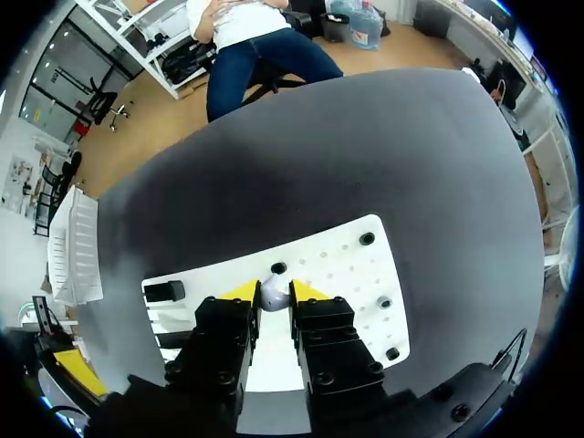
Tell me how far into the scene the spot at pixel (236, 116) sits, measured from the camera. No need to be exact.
Maybe 228 mm.
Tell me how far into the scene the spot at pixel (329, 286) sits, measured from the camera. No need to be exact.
Maybe 157 mm.
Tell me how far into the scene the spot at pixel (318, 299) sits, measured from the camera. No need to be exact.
Maybe 90 mm.
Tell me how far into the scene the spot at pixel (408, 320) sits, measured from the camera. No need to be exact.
Maybe 137 mm.
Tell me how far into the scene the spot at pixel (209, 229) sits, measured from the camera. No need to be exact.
Maybe 202 mm.
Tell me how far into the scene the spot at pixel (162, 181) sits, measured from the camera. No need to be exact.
Maybe 236 mm.
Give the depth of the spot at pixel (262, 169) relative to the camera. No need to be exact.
Approximately 202 mm.
